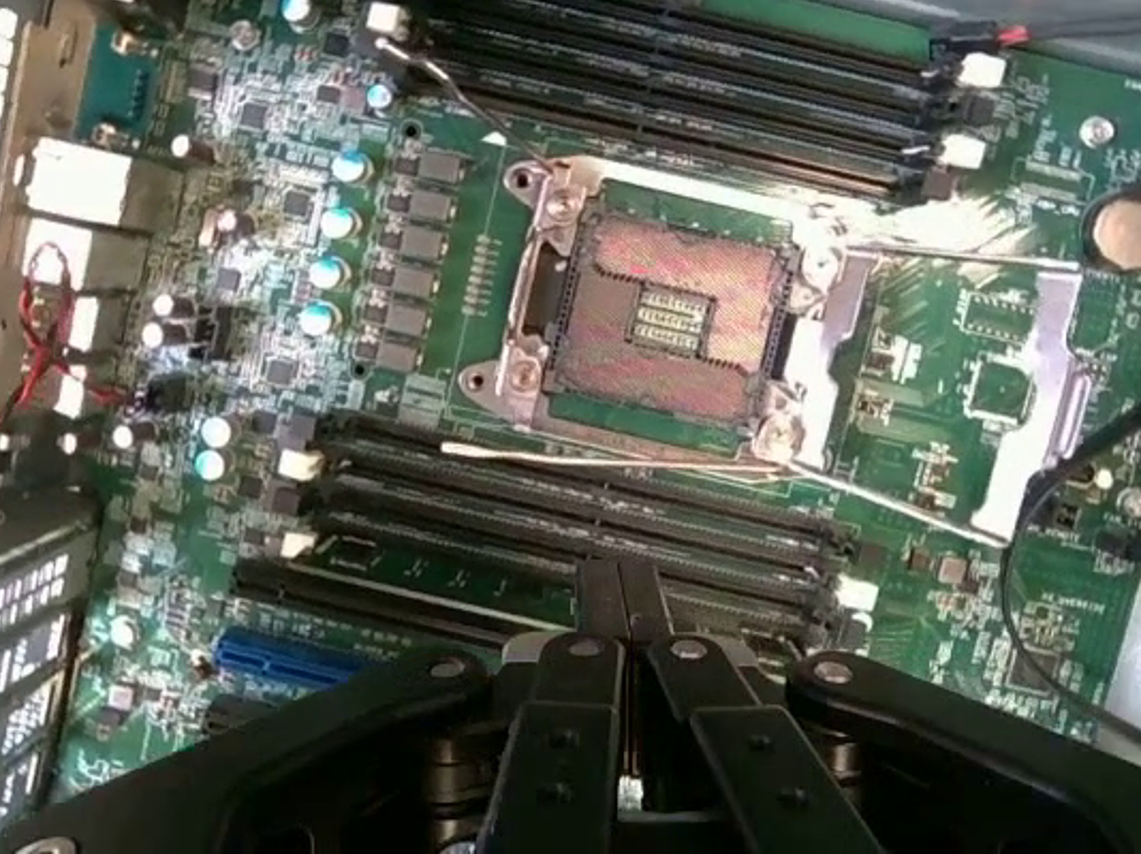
Operator: Determine the physical width of the empty processor socket. Measure in m.
Robot: About 0.058 m.
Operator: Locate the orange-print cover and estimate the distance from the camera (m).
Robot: I don't see any orange-print cover in this image.
